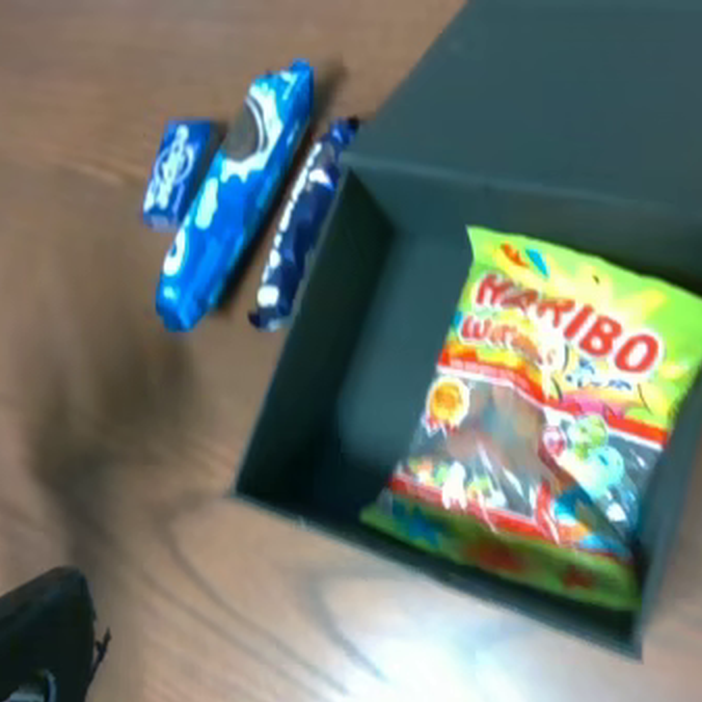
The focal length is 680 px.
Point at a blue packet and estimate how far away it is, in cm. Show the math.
Location: (217, 231)
Edges: (170, 328), (300, 61)
Apparent size = √((300 − 170)² + (328 − 61)²) = 297 px
Real size ≈ 18.9 cm
Distance from the camera = focal length × real size ÷ apparent size = 680 × 18.9 ÷ 297 = 43.3 cm
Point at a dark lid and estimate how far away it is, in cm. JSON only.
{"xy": [605, 100], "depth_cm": 34.6}
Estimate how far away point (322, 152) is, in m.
0.422
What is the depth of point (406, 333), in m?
0.405
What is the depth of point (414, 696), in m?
0.355
